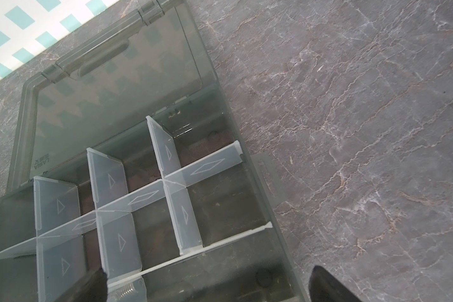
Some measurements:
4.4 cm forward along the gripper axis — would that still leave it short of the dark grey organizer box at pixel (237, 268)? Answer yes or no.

Yes

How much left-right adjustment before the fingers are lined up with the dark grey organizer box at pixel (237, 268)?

Right: 3.0 cm

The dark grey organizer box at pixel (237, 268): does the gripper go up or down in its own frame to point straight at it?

Down

